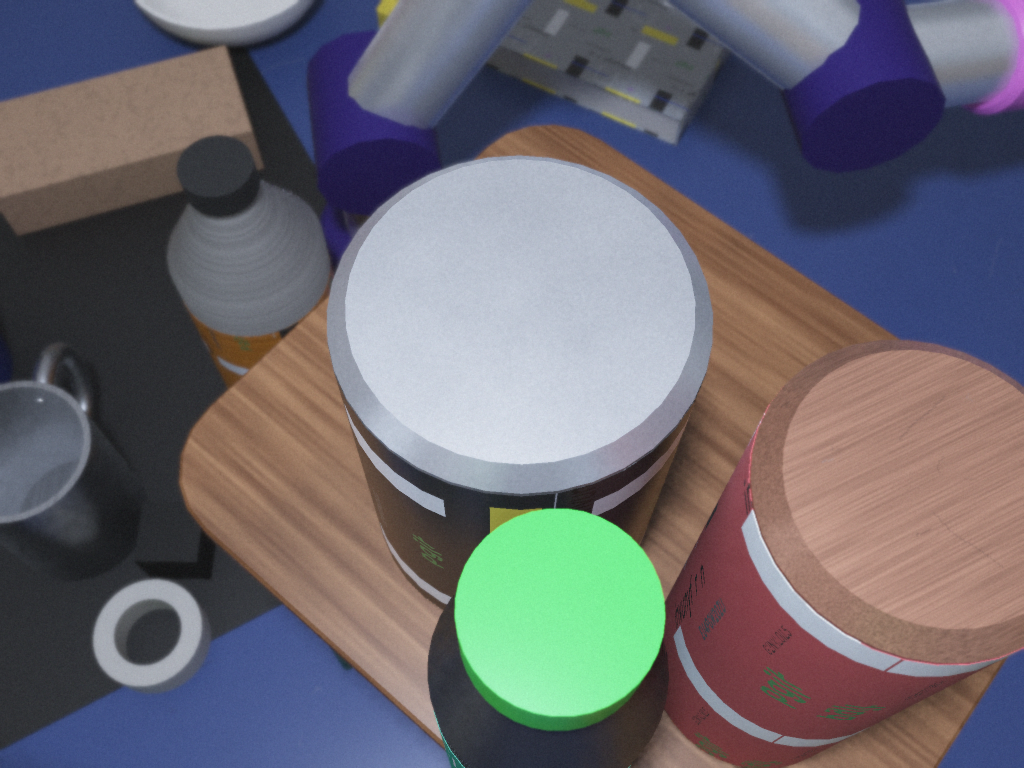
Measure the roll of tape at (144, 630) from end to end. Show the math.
Real size ~ 5.4 cm
Endpoints: (112, 598), (191, 677)
Size in the image = sqrt((191 - 112)**2 + (677 - 598)**2) = 112 px
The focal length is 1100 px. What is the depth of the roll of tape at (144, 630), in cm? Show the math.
Distance = focal length * real size / size in the image = 1100 * 5.4 / 112 = 53.0 cm
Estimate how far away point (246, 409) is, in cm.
31.7
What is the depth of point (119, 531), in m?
0.539
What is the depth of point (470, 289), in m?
0.208
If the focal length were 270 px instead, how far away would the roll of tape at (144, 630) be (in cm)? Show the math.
Distance = focal length * real size / size in the image = 270 * 5.4 / 112 = 13.0 cm
